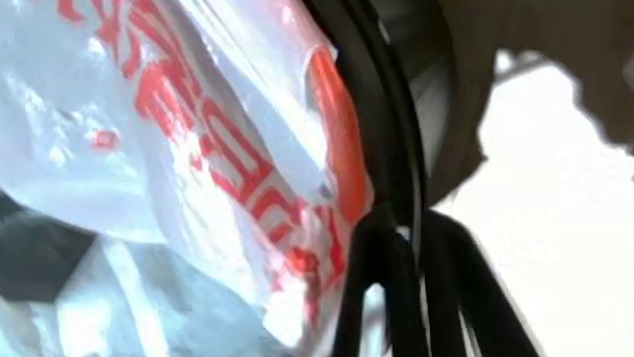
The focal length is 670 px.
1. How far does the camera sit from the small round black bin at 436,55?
Roughly 0.466 metres
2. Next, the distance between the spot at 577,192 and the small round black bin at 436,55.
Roughly 0.137 metres
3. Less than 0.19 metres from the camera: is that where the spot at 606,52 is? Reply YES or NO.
NO
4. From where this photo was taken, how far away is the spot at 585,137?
Roughly 0.452 metres
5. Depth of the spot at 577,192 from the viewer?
Roughly 0.462 metres
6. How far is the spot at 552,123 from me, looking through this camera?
Roughly 0.457 metres
